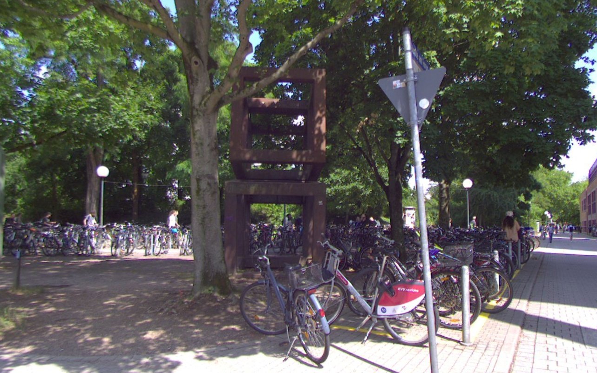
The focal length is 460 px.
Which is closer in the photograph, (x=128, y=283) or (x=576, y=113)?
(x=128, y=283)

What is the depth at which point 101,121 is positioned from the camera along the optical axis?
12.8 metres

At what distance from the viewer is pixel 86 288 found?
30.3 feet

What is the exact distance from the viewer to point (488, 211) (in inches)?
1835

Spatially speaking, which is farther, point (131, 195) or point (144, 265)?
point (131, 195)

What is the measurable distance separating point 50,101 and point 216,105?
24.2ft

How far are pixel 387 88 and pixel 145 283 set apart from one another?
7389 millimetres

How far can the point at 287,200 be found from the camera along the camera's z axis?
14571mm

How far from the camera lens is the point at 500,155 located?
1247 cm

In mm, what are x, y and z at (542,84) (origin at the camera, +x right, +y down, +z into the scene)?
(6285, -2521, 11976)

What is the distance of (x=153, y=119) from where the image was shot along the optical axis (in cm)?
1425

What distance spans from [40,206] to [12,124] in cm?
2625

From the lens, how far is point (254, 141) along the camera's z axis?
16498mm

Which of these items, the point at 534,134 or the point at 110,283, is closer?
the point at 110,283

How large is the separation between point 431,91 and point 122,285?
7.53 meters

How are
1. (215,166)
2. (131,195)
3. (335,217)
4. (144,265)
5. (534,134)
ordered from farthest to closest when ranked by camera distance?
(335,217) > (131,195) > (144,265) > (534,134) > (215,166)

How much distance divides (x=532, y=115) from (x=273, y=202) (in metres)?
7.63

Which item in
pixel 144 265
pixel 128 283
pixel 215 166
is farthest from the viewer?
pixel 144 265

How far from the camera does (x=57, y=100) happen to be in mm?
11958

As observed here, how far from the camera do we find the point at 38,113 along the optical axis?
1205 cm

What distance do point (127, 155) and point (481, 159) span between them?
3069 centimetres

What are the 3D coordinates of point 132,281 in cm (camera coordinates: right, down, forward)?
(-375, 205, 1034)

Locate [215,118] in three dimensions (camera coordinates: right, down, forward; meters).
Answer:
(-1.22, -0.96, 6.79)
